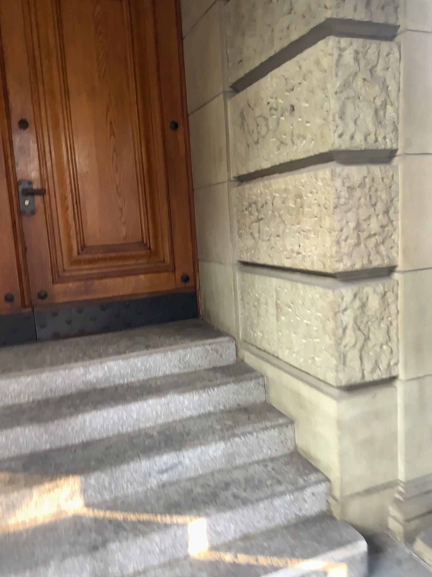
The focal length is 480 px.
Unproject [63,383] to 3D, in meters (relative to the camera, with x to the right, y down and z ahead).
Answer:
(-0.83, 0.55, 2.62)

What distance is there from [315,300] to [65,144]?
200cm

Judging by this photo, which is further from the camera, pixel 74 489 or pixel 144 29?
pixel 144 29

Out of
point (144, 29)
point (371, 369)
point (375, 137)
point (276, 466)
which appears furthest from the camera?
point (144, 29)

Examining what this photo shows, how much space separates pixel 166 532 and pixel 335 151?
5.81ft

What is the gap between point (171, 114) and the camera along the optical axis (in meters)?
3.38

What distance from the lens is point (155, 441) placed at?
238 cm

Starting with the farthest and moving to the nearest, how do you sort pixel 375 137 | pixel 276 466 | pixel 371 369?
pixel 276 466 > pixel 371 369 > pixel 375 137

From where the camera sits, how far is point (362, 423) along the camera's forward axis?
222cm

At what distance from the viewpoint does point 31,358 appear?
283cm

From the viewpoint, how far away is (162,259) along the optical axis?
137 inches

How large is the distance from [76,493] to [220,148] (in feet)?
6.63

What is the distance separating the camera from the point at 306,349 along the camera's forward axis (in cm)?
235

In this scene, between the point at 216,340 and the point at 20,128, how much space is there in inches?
72.0

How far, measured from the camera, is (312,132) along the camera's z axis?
209cm

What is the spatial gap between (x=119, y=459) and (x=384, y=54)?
2.16 metres

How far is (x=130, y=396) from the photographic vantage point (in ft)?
8.66

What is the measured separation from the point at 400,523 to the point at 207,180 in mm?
2229

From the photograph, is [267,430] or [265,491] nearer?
[265,491]

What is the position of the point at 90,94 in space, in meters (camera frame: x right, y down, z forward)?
(-0.83, -1.25, 3.18)

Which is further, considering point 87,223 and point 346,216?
point 87,223

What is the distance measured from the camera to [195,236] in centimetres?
358

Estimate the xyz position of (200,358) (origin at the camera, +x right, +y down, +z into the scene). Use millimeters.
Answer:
(-91, 466, 2928)
